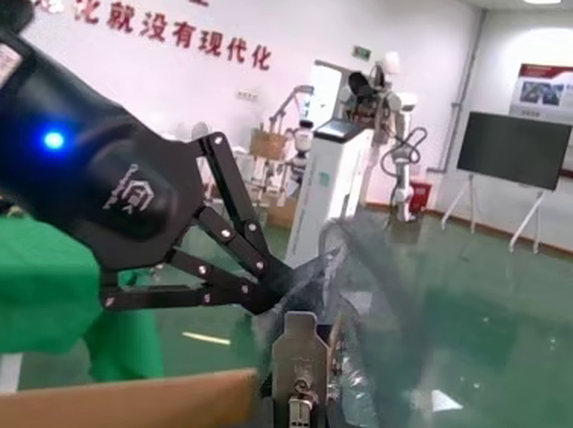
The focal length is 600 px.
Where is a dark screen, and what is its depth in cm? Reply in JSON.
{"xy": [509, 152], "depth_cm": 693.2}
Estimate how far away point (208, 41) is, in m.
6.27
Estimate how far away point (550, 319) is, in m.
4.37
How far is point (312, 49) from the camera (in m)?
6.90
